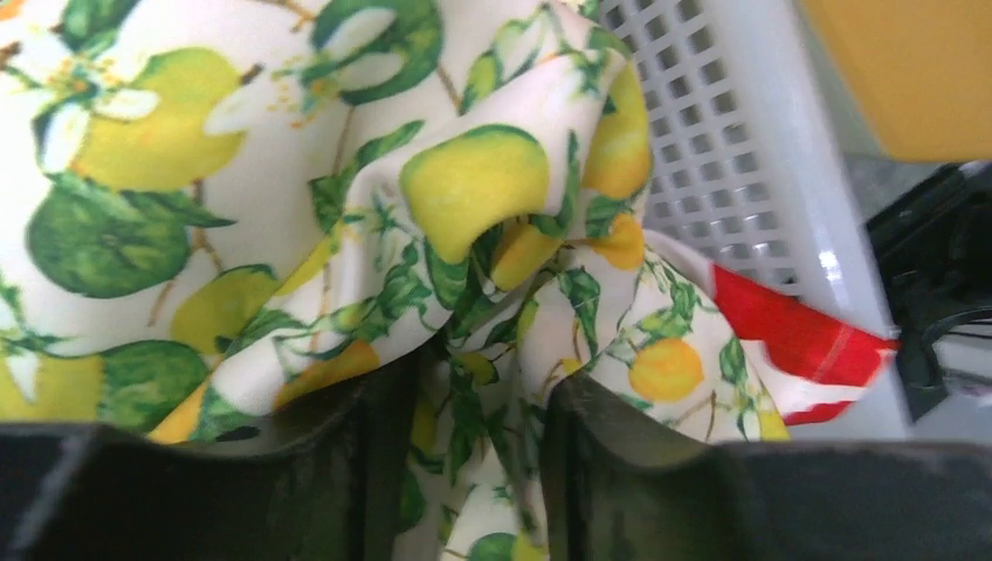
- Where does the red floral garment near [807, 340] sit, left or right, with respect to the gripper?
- right
